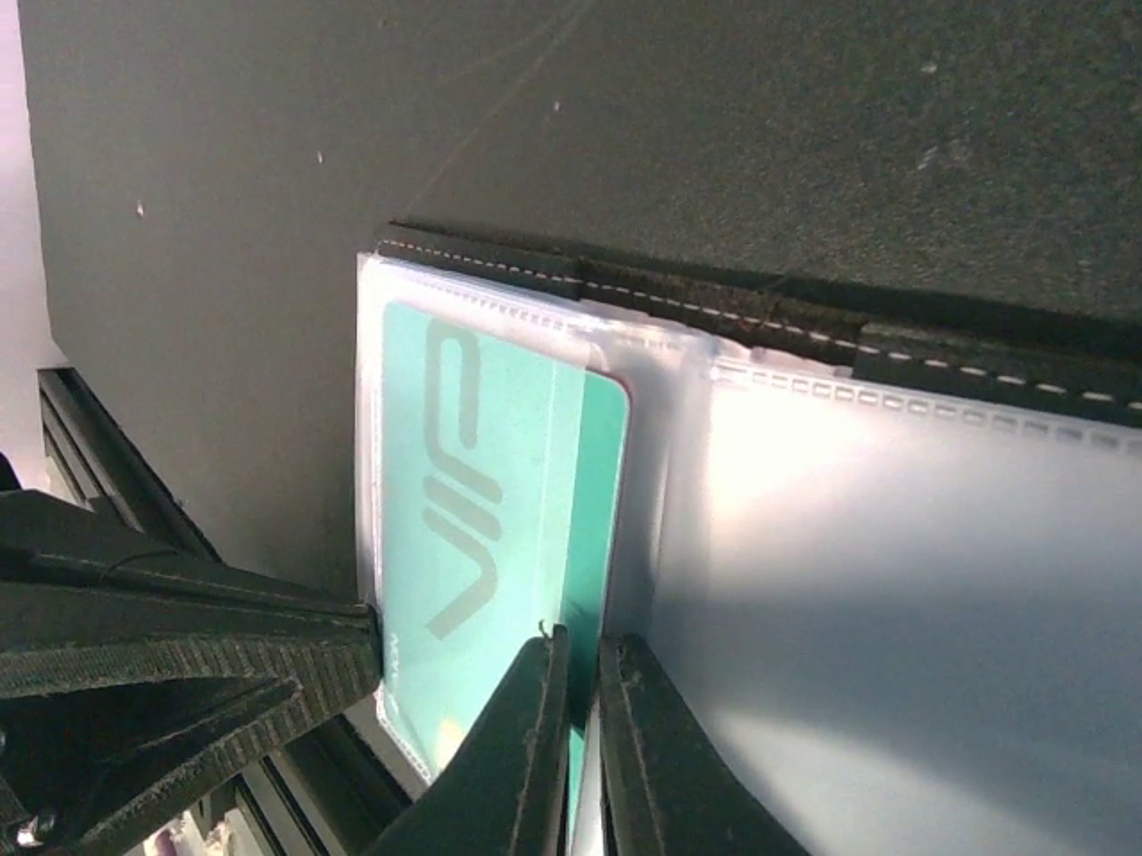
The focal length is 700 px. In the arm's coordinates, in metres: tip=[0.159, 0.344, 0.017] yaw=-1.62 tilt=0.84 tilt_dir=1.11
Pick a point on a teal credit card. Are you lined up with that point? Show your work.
Teal credit card: at (502, 436)
Going straight down, the gripper lands at: (584, 673)
Gap right in the image ≈ -0.012 m
Gap up in the image ≈ 0.031 m
Image right, in the arm's axes = (cos(yaw), sin(yaw)) = (cos(-1.62), sin(-1.62)) = (-0.049, -0.999)
Image up, in the arm's axes = (-sin(yaw), cos(yaw)) = (0.999, -0.049)
Move = gap right * image right + gap up * image up = -0.012 * (-0.049, -0.999) + 0.031 * (0.999, -0.049) = (0.032, 0.010) m
New position = tip + move = (0.159, 0.344) + (0.032, 0.010) = (0.191, 0.354) m
Distance to move = sqrt(0.032^2 + 0.010^2) = 0.034 m
Lined up (within 0.02 m)? 0.034 >= 0.02, so no
